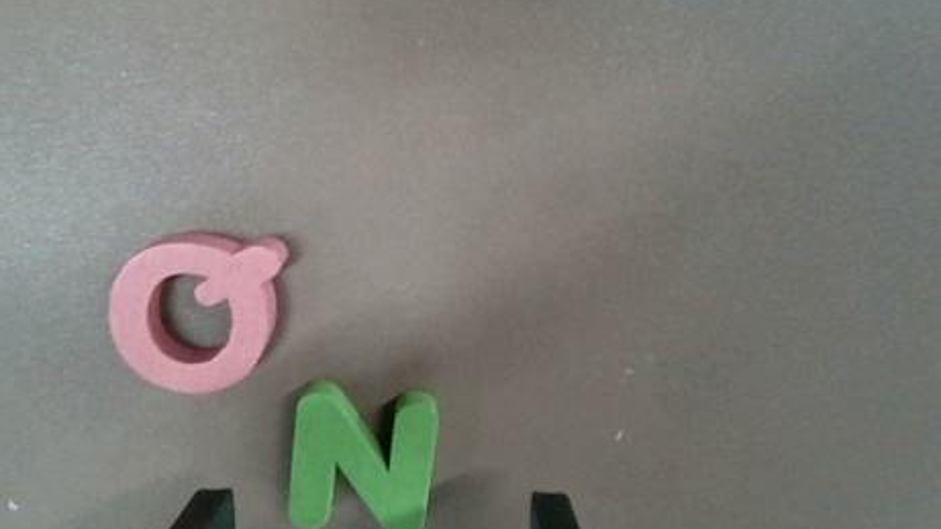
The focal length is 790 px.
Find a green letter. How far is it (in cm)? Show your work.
Location: (333, 438)
Edge pixels: (294, 453), (432, 467)
Size in the image = √((432 − 294)² + (467 − 453)²) = 139 px
True size ≈ 2.9 cm
Depth = focal length × true size / size in the image = 790 × 2.9 / 139 = 16.5 cm
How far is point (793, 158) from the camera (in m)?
0.161
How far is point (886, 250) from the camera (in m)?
0.165
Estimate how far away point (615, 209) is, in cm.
16.3
